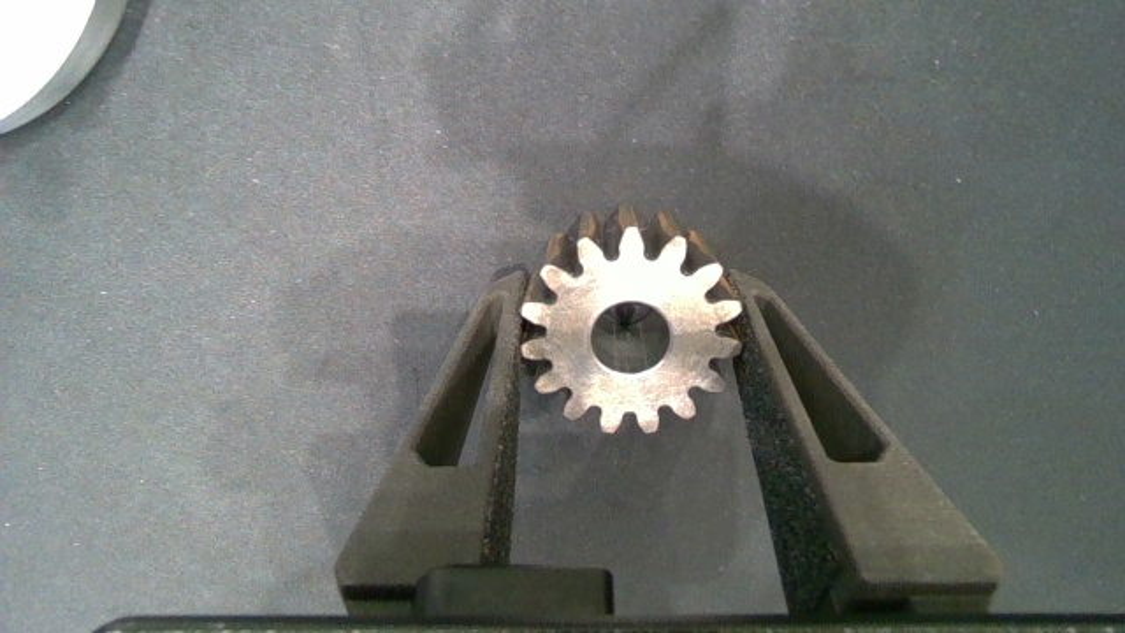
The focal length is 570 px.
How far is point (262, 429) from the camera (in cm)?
15.0
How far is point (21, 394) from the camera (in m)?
0.149
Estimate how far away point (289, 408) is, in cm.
14.7
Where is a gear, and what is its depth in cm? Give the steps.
Position in the image: (630, 280)
Edge pixels: (529, 320), (728, 320)
Span in pixels = 728 - 529 = 199 px
Real span: about 3.6 cm
Distance = focal length * real span / span in pixels = 570 * 3.6 / 199 = 10.3 cm
